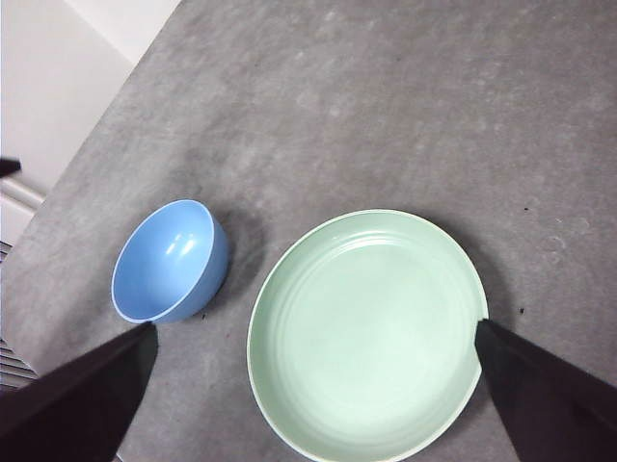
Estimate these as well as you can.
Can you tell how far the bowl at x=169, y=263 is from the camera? 504 mm.
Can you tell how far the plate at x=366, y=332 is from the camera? 352 mm.
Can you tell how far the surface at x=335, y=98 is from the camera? 515 mm.
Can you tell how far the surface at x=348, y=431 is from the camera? 327 mm.
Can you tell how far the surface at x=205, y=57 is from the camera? 723 mm.
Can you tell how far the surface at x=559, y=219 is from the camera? 326 mm.
